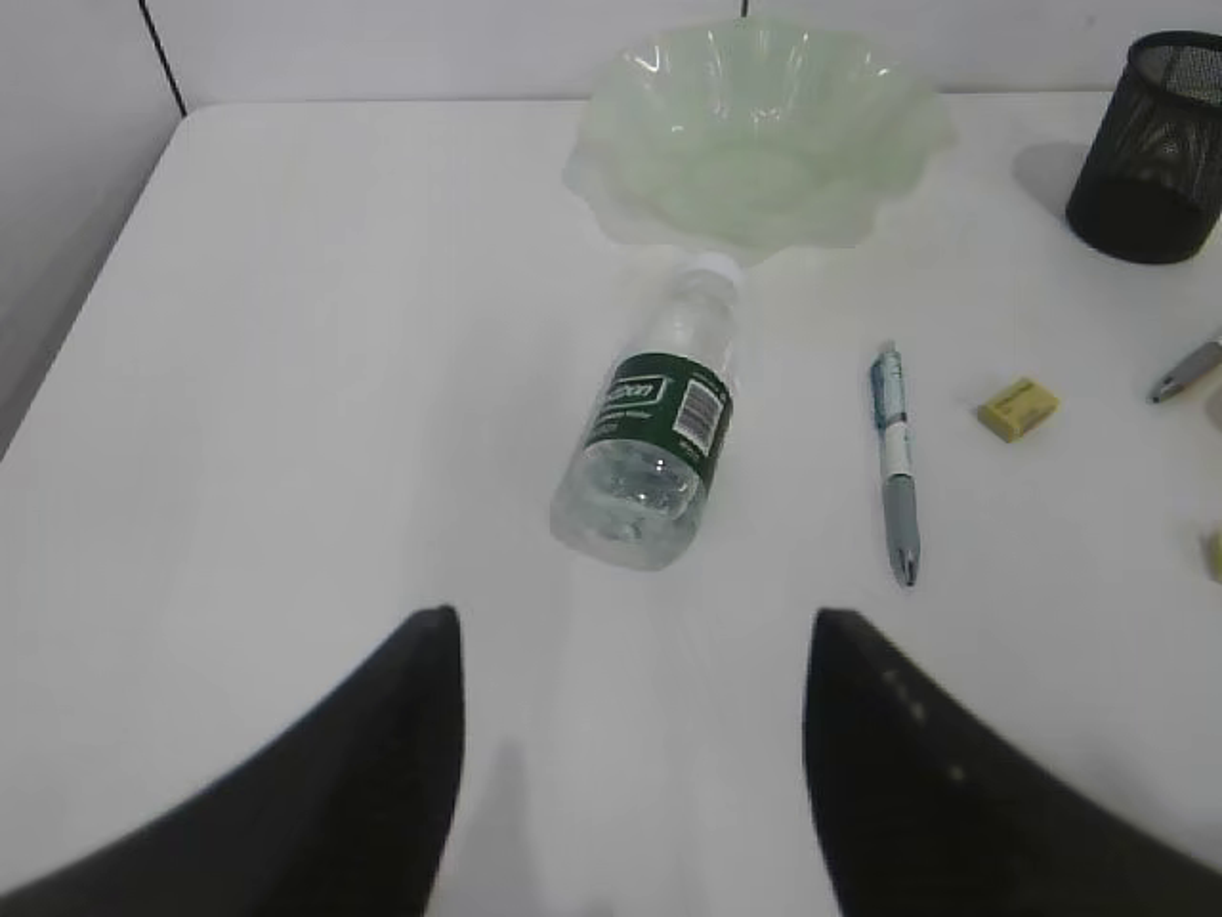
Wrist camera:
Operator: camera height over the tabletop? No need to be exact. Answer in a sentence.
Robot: It's 34 centimetres up.
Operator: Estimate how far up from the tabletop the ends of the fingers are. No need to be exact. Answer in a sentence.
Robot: The drop is 23 centimetres.
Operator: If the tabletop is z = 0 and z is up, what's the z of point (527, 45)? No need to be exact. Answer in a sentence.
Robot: Its height is 4 centimetres.
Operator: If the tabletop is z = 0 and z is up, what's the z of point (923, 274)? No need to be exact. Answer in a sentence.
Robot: Its height is 0 centimetres.
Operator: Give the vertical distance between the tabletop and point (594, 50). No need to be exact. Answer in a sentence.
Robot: Its height is 3 centimetres.
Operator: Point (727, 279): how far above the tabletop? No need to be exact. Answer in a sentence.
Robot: Its height is 4 centimetres.
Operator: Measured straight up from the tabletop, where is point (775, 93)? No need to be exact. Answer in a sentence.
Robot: It's 2 centimetres up.
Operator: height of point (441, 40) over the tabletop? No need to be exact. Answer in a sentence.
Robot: Its height is 4 centimetres.
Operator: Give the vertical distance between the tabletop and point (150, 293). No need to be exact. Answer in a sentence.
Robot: Its height is 0 centimetres.
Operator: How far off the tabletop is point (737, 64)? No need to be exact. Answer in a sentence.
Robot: Its height is 4 centimetres.
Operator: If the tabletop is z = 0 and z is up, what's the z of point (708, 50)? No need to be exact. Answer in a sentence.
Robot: It's 4 centimetres up.
